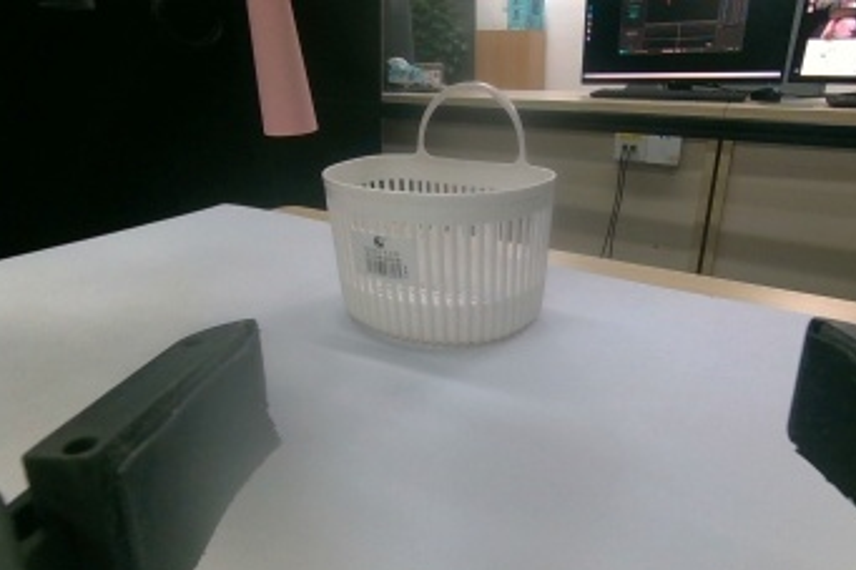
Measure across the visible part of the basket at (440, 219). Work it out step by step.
Physical size ≈ 14.0 cm
Edge pixels: (335, 234), (551, 200)
Apparent size = √((551 − 335)² + (234 − 200)²) = 219 px
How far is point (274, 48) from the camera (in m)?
0.292
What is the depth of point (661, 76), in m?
1.693
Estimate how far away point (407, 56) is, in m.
2.174
